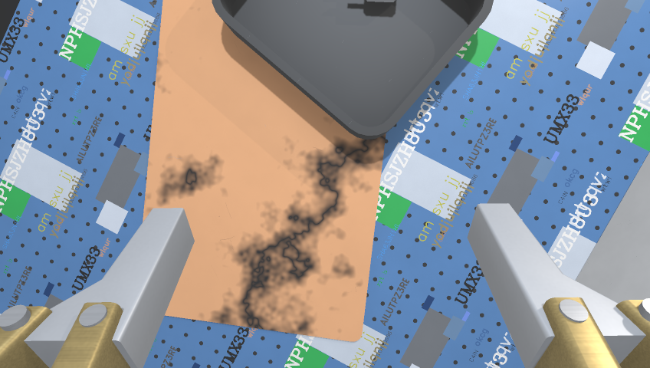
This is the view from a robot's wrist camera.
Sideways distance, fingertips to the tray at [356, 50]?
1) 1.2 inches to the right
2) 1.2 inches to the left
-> 1)
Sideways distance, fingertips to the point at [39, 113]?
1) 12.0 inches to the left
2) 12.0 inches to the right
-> 1)
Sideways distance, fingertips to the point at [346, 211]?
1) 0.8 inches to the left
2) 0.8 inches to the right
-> 2)
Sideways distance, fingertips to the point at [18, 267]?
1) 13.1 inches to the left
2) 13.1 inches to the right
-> 1)
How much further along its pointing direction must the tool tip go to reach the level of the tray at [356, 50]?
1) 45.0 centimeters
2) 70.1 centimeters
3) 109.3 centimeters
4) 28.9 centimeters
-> 4)
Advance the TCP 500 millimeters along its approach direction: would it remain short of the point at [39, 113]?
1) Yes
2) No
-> 2)
